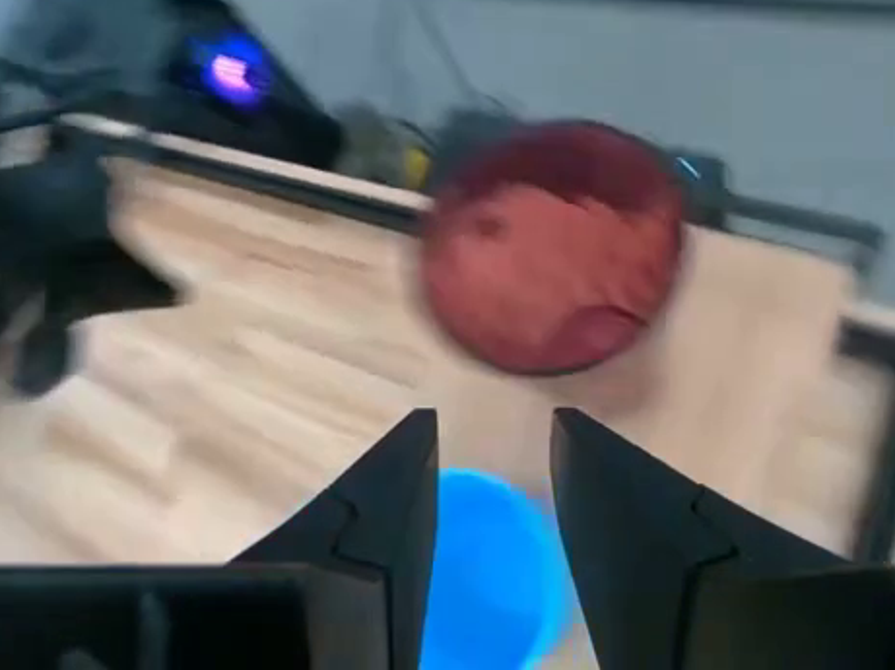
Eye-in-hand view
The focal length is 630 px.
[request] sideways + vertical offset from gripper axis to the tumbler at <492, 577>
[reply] 8 millimetres right; 120 millimetres down
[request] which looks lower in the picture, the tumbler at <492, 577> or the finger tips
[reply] the tumbler at <492, 577>
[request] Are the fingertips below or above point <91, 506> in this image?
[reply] above
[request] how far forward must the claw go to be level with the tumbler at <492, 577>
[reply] 97 millimetres
